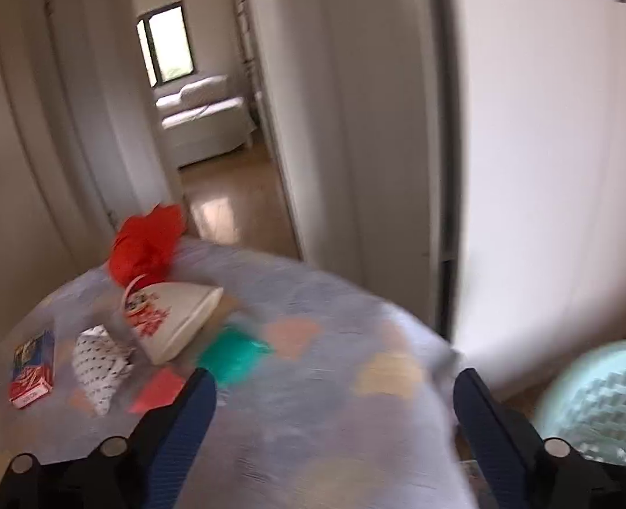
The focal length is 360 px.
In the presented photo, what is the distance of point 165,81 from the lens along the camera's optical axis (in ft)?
14.466

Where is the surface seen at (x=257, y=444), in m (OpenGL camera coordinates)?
(-0.037, -0.120, -0.204)

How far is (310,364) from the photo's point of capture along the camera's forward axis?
25.0 centimetres

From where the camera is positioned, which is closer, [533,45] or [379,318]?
[379,318]

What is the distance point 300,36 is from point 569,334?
104.4 centimetres

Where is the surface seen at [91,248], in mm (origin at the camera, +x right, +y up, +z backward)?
(-879, 43, -1227)

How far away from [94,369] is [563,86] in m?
0.661

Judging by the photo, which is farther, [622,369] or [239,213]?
[239,213]

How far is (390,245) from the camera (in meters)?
0.804

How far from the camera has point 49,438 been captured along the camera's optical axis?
221 millimetres

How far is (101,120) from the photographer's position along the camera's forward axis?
1819 mm

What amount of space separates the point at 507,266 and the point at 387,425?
0.449m

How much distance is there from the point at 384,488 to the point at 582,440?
0.258 metres

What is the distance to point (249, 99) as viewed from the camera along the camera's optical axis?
3939 mm

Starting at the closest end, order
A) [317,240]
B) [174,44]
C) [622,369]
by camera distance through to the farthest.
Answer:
1. [622,369]
2. [317,240]
3. [174,44]

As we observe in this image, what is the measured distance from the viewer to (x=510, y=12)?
1.028ft

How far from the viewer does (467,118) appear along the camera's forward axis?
0.379 m

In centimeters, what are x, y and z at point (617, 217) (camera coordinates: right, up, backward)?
(64.9, 9.7, -56.0)

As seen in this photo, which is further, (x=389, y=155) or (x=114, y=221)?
(x=114, y=221)

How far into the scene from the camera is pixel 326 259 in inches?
46.70

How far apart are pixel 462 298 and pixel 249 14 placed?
32.54 inches

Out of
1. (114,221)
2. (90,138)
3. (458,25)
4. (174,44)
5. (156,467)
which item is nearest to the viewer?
(156,467)

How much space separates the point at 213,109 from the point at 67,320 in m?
3.591
